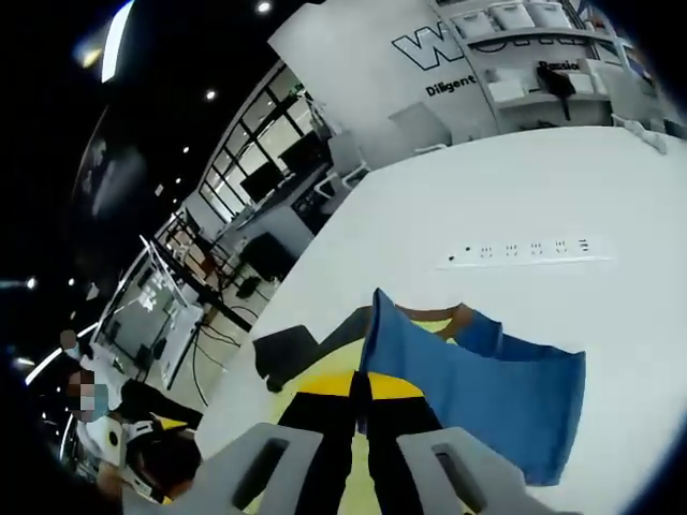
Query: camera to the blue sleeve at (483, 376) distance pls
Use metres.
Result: 0.176 m
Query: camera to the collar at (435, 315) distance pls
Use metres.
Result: 0.290 m
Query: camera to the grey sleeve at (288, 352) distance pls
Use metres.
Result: 0.378 m
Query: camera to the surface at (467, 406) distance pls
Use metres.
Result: 0.161 m
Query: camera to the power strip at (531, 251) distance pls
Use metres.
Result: 0.259 m
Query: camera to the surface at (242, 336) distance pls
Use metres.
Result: 2.321 m
